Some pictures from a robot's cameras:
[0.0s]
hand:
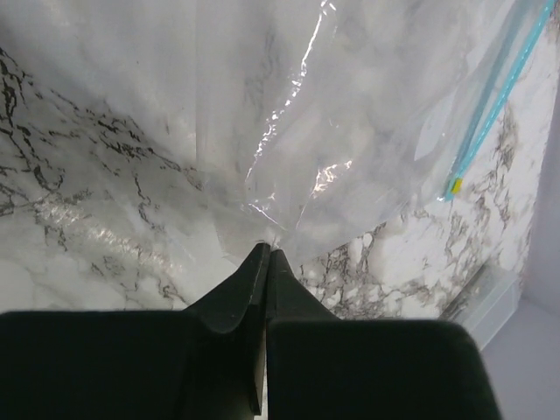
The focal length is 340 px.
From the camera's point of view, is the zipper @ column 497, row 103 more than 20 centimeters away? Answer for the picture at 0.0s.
Yes

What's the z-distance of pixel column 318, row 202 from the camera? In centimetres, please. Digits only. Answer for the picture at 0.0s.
22.6

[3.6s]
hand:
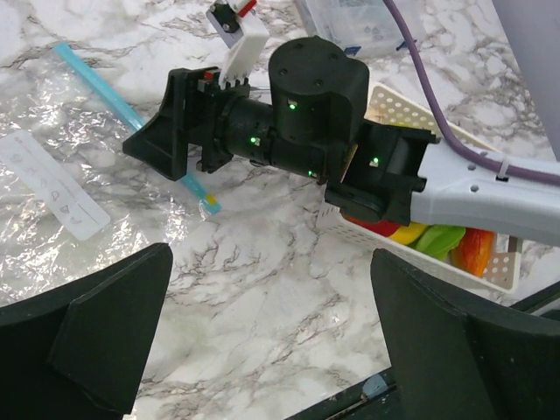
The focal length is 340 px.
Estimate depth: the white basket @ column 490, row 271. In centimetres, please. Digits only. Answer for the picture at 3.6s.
50.5

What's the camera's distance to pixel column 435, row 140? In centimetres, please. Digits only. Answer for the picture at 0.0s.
27.2

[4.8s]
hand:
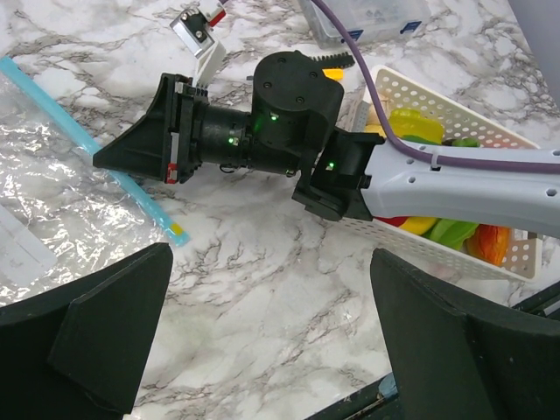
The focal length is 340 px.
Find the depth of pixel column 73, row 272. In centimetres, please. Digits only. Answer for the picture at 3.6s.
36.7

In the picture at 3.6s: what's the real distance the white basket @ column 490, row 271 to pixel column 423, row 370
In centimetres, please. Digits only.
49.5

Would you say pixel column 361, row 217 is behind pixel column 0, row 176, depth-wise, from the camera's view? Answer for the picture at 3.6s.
No

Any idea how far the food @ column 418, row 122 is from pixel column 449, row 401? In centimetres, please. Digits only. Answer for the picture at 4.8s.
45.9

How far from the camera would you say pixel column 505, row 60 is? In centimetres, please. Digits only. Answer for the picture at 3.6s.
70.4

